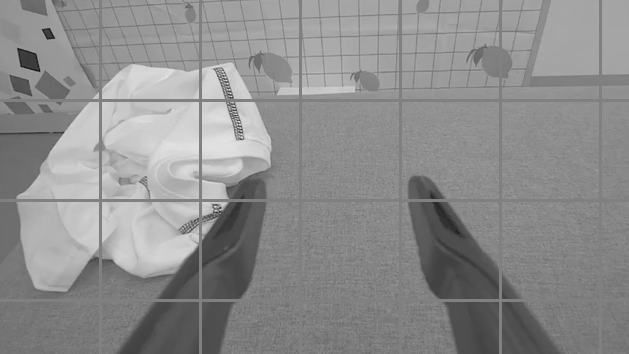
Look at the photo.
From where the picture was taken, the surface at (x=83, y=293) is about 28.2 cm away.
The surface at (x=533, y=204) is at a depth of 28.9 cm.
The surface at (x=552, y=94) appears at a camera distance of 44.8 cm.
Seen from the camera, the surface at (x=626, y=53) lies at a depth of 99.7 cm.
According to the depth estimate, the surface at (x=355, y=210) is 30.6 cm from the camera.
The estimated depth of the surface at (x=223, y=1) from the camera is 88.9 cm.
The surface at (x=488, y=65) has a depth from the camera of 92.2 cm.
